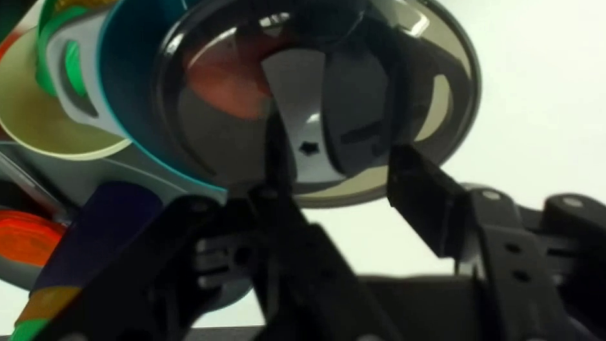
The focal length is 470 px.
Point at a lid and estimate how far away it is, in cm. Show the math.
Position in the image: (315, 72)
Edges: (151, 86), (479, 86)
Size in pixels = 479 - 151 = 328 px
Real size ~ 10.5 cm
Distance from the camera = focal length * real size / size in pixels = 470 * 10.5 / 328 = 15.0 cm
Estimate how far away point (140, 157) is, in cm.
25.8
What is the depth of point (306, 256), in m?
0.094
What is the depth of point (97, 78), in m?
0.167
